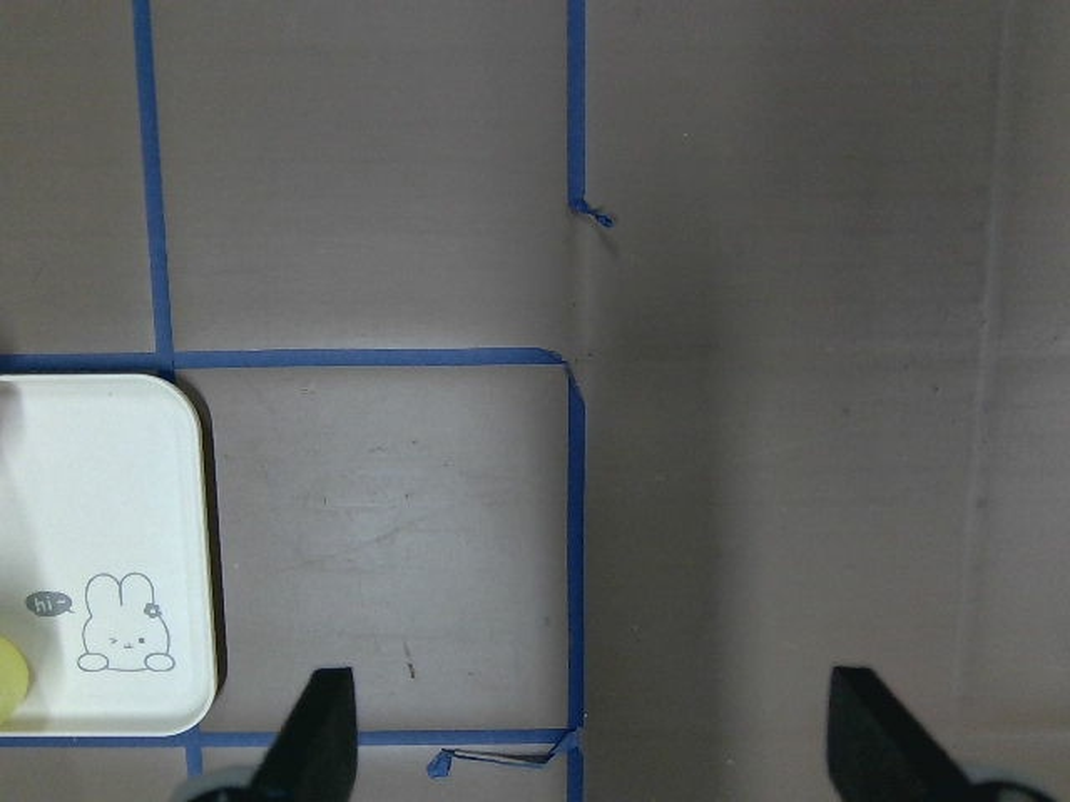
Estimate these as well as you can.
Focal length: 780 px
The camera's distance to the rabbit drawing comes out to 0.477 metres.
The real width of the rabbit drawing is roughly 0.048 metres.
